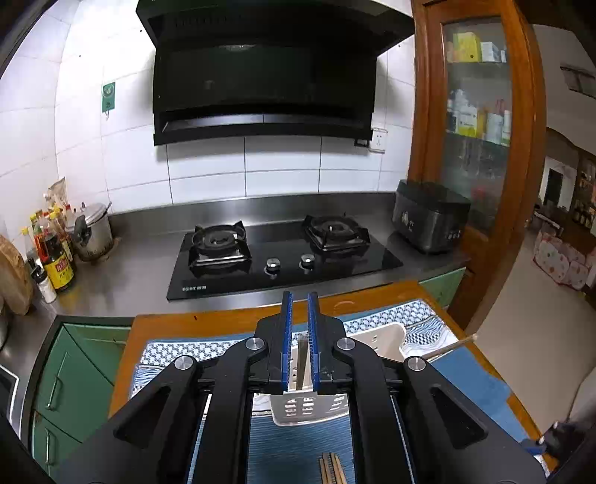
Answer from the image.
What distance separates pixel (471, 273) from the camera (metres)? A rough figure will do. 0.80 m.
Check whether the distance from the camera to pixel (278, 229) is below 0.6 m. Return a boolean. False
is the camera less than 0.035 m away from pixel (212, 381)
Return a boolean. False
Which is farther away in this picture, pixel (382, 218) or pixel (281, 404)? Pixel (382, 218).
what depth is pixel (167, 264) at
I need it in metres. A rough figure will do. 0.68 m.
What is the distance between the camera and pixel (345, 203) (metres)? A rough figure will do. 1.08 m.
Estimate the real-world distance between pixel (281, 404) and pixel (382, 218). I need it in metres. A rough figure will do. 1.03 m.
